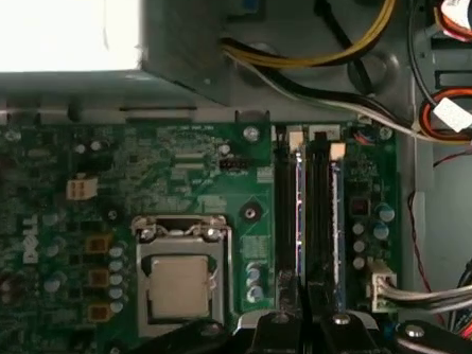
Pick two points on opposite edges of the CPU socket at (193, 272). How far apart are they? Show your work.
Real size ~ 5.0 cm
Endpoints: (137, 276), (231, 271)
Size in pixels = sqrt((231 - 137)**2 + (276 - 271)**2) = 94 px
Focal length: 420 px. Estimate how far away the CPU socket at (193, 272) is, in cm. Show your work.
Depth = focal length * real size / size in pixels = 420 * 5.0 / 94 = 22.3 cm
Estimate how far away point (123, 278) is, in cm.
22.5
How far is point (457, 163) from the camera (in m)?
0.242
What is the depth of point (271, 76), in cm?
22.1
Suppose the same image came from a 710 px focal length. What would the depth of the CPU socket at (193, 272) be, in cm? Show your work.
Depth = focal length * real size / size in pixels = 710 * 5.0 / 94 = 37.8 cm
